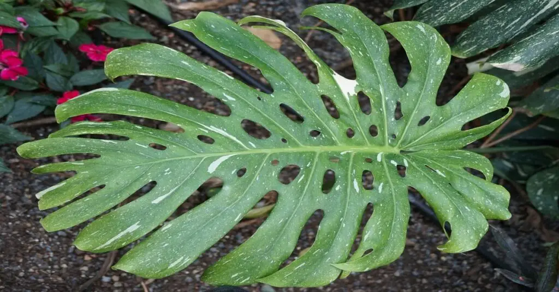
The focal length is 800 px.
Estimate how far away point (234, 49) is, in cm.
91.4
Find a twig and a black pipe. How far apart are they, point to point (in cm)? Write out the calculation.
Twig: at (516, 132), depth ≈ 122.9 cm
Black pipe: at (267, 89), depth ≈ 124.0 cm
Difference across the image ≈ 38.8 cm
Depth difference = 124.0 - 122.9 = 1.1 cm
Distance = √(difference across the image² + depth difference²) = √(38.8² + 1.1²) = 38.8 cm
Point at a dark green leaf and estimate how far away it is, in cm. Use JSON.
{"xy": [125, 30], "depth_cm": 115.2}
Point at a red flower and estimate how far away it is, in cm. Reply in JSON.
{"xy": [77, 117], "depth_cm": 108.1}
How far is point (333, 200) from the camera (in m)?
0.927
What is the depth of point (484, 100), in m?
0.954
